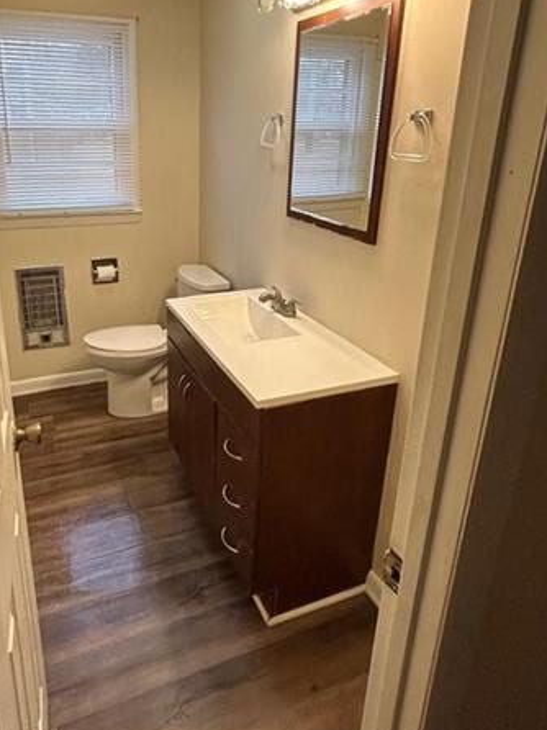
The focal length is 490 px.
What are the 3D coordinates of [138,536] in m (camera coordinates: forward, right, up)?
(2.04, -0.56, -0.67)

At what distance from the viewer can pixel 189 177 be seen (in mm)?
2837

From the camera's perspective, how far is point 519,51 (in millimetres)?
491

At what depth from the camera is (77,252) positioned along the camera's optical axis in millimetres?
2729

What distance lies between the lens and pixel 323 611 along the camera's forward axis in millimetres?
1890

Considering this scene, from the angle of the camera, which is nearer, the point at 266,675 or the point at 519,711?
the point at 519,711

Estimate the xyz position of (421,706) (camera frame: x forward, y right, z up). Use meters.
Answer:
(0.86, 0.21, -0.50)

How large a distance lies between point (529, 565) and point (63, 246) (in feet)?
8.65

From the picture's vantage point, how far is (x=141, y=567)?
192 centimetres

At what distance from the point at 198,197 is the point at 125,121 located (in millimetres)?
615

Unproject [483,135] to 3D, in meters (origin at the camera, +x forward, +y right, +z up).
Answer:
(0.54, 0.23, 0.26)

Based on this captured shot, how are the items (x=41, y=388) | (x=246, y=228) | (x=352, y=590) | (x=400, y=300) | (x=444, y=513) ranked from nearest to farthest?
(x=444, y=513)
(x=400, y=300)
(x=352, y=590)
(x=246, y=228)
(x=41, y=388)

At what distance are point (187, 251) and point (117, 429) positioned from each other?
1176 mm

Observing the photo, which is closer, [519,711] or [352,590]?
[519,711]

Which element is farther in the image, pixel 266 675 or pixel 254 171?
pixel 254 171

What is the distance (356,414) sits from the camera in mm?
1609

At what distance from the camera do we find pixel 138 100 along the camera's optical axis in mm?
2526

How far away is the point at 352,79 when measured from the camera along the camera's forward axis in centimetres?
155

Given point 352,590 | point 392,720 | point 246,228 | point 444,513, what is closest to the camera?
point 444,513

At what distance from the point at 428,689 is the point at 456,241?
657 mm

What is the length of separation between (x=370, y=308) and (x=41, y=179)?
1996mm

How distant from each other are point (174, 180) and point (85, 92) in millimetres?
691

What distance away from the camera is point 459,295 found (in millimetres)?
616
